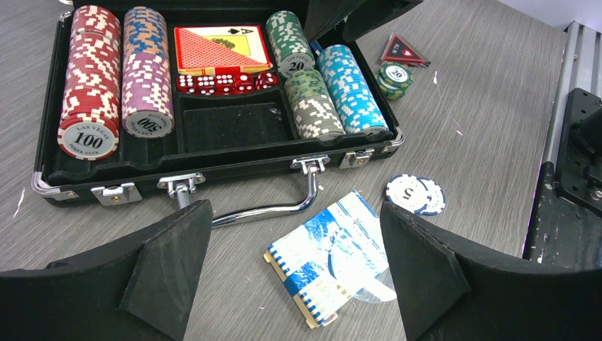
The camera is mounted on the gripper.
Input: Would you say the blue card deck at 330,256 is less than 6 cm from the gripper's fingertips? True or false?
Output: false
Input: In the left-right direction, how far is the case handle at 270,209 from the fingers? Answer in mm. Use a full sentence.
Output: Seen from the wrist camera, the case handle at 270,209 is offset from the fingertips by 22 mm left.
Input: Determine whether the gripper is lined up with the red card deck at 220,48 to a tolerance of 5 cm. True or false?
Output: false
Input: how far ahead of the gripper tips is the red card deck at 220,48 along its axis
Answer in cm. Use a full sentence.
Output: In the gripper's forward direction, the gap from the tips to the red card deck at 220,48 measures 21.7 cm.
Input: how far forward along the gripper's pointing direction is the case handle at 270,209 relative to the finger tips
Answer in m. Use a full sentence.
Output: The fingertips would draw even with the case handle at 270,209 after a forward move of 0.057 m.
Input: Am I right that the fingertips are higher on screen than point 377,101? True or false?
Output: False.
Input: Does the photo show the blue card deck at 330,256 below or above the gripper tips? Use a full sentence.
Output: In the photo, the blue card deck at 330,256 is below the gripper tips.
